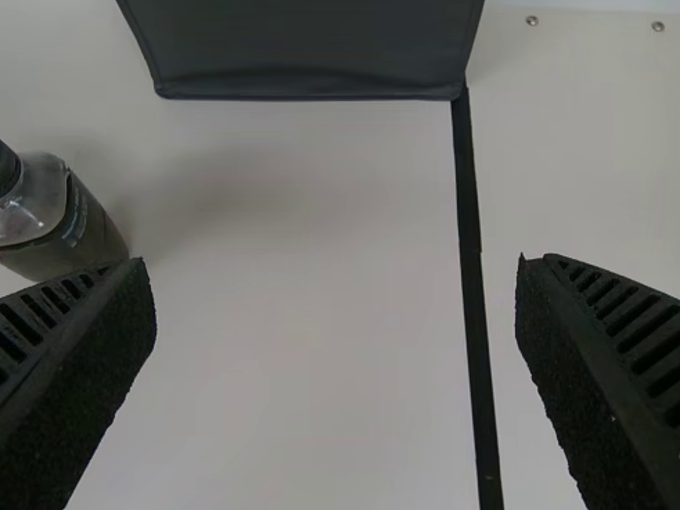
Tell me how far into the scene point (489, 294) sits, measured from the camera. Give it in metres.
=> Around 0.45 m.
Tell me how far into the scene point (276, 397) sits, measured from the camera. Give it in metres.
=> Around 0.42 m.
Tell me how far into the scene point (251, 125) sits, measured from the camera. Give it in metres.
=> Around 0.52 m.
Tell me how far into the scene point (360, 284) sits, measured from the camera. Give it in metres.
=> Around 0.45 m.
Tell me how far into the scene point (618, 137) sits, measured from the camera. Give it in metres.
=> Around 0.51 m.
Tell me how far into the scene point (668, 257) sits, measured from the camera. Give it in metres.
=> Around 0.46 m.
